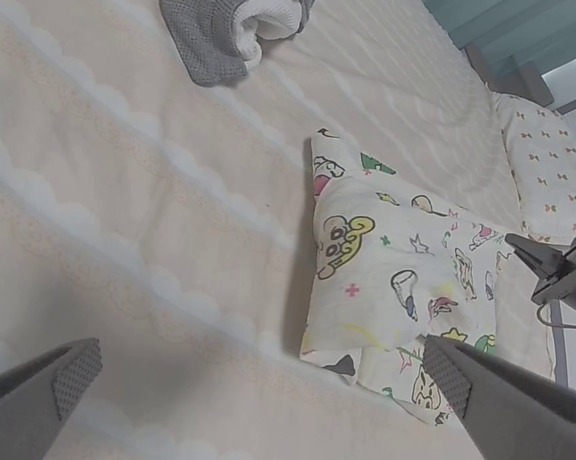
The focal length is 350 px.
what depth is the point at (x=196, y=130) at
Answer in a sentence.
The point at (x=196, y=130) has a depth from the camera of 0.228 m.

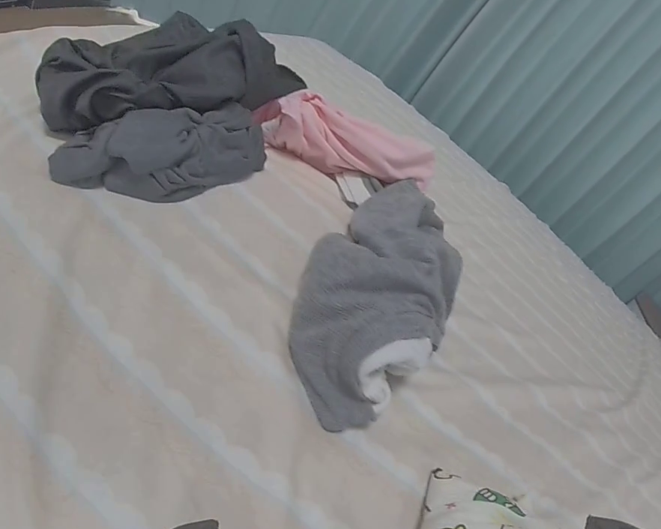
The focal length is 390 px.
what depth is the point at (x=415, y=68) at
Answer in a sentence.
The point at (x=415, y=68) has a depth from the camera of 1.418 m.

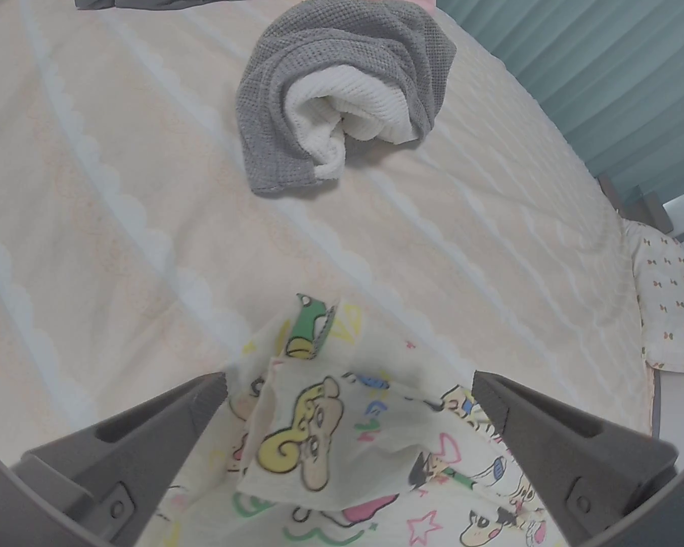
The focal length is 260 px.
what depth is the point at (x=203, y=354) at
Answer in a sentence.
The point at (x=203, y=354) has a depth from the camera of 0.115 m.

